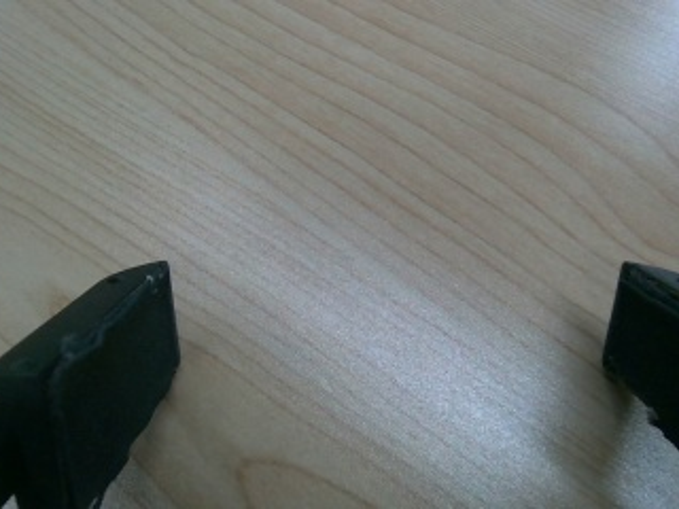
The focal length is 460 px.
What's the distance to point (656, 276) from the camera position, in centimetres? 7.2 cm
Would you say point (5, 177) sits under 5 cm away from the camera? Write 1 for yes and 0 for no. 0
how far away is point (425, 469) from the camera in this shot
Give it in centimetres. 8.9 cm
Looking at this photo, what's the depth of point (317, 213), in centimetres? 11.6 cm
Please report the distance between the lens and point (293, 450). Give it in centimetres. 9.1 cm
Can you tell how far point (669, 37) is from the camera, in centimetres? 14.1 cm
